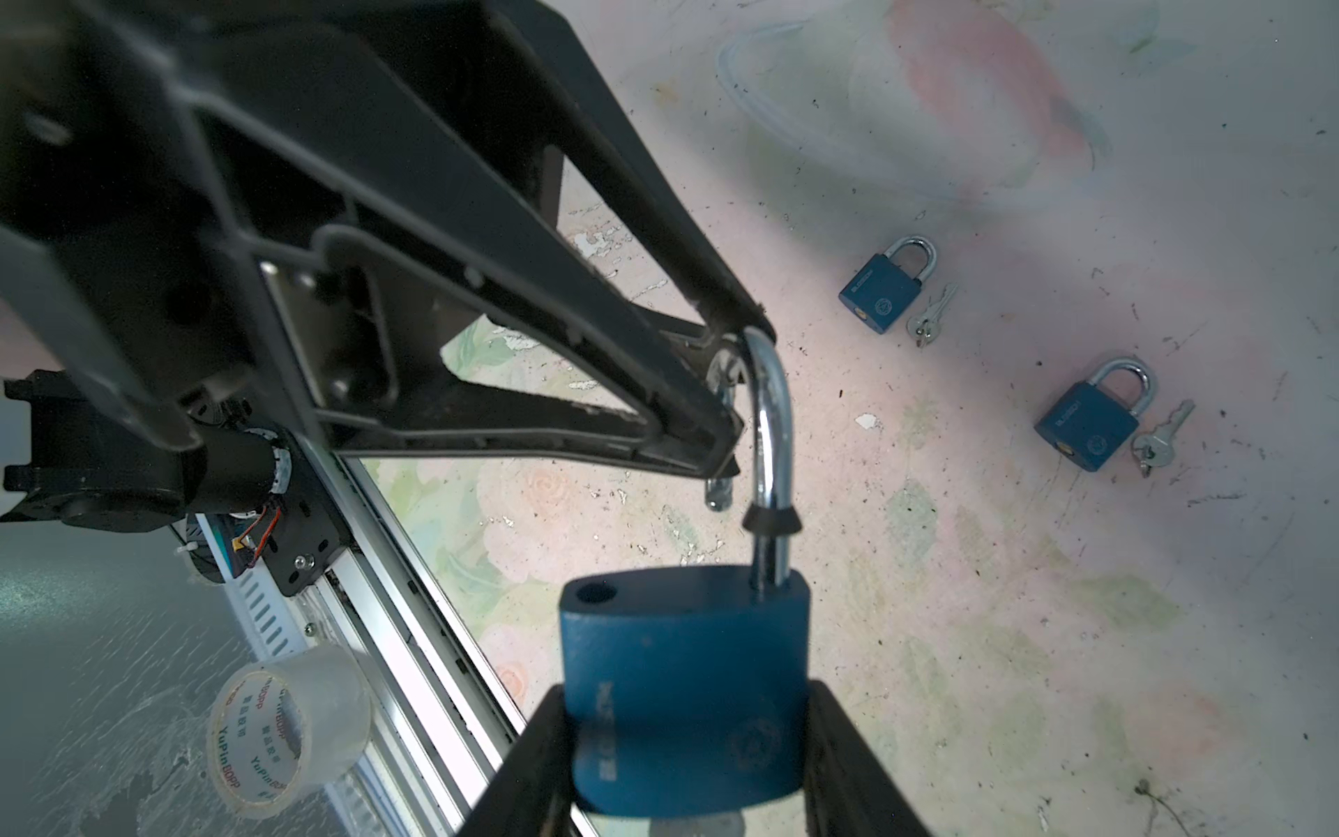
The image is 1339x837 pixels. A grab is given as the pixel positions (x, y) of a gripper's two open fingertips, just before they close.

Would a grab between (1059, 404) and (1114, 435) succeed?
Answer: No

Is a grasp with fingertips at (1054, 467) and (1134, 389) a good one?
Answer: Yes

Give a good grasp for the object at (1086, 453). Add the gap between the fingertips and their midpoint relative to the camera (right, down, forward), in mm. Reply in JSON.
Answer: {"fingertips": [[1036, 392], [1135, 456]], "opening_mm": 61, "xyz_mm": [241, -9, 282]}

